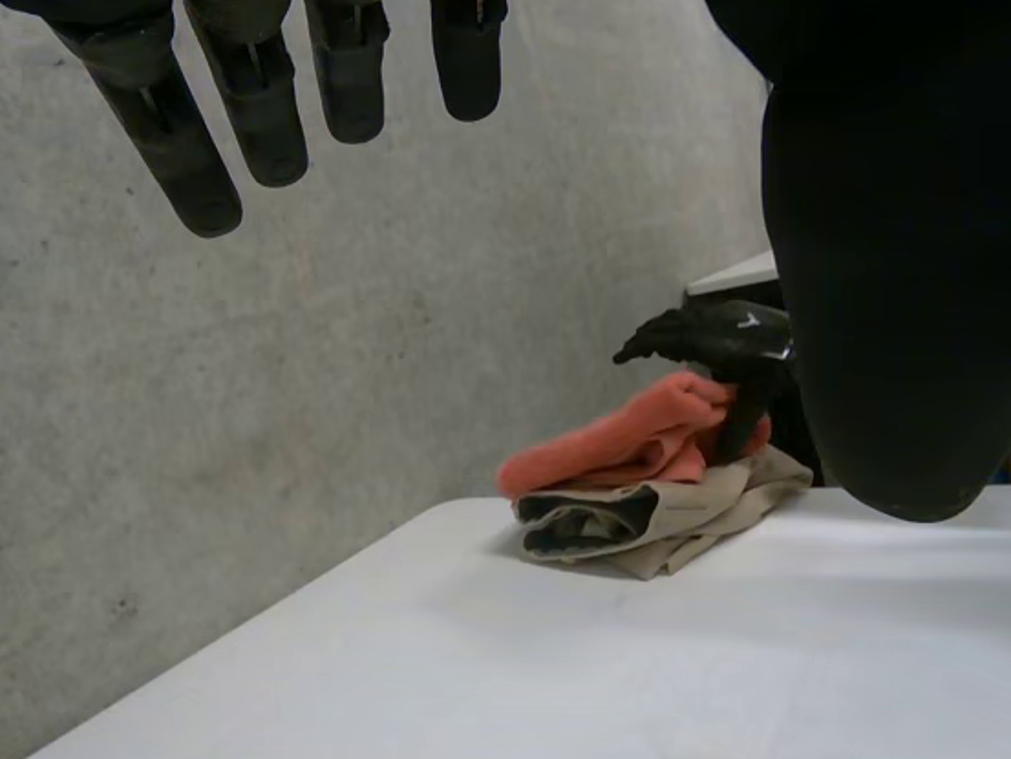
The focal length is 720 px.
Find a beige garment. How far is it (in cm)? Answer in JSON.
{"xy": [646, 525], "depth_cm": 58.0}
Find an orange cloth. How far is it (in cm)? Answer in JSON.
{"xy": [659, 438], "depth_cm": 58.7}
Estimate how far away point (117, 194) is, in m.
0.68
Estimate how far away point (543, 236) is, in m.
1.27
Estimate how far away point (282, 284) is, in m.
0.82
